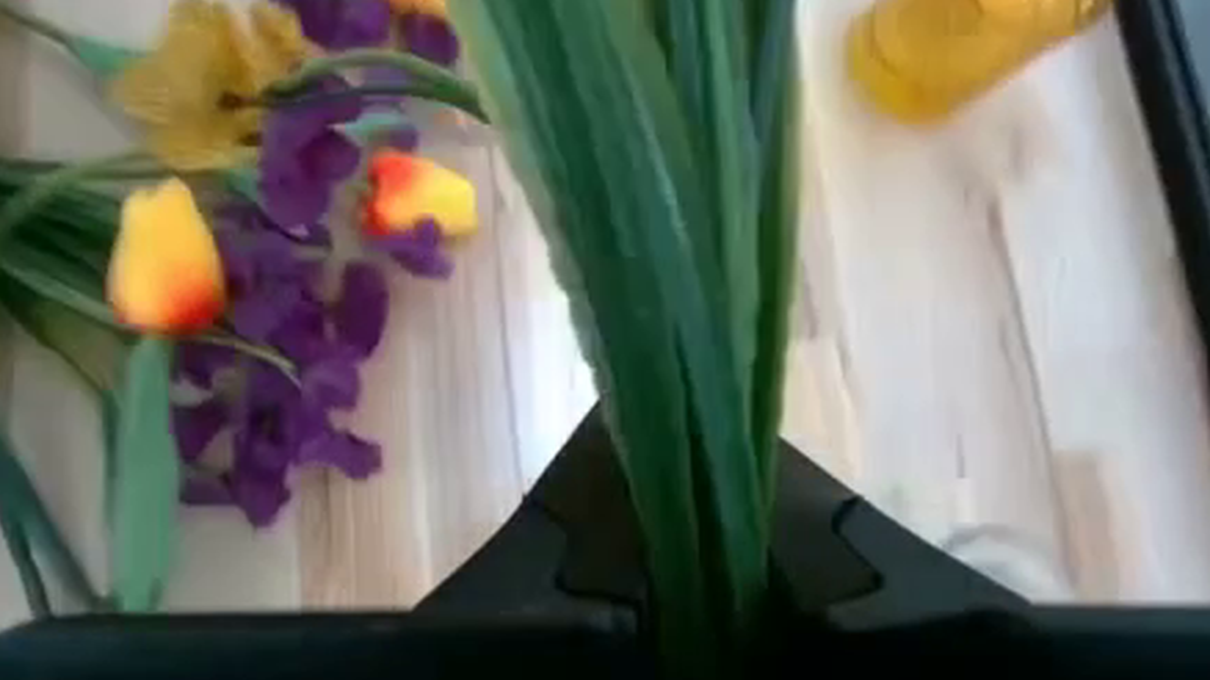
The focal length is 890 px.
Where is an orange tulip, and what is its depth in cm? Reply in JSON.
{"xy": [164, 277], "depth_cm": 27.1}
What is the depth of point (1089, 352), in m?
0.39
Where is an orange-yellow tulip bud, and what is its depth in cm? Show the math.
Location: (421, 194)
Endpoints: (374, 191), (474, 195)
Span in pixels = sqrt((474 - 374)^2 + (195 - 191)^2) = 100 px
True span ≈ 3.5 cm
Distance = focal length * true span / span in pixels = 890 * 3.5 / 100 = 31.1 cm
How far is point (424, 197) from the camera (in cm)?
31.1
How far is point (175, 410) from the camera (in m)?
0.29
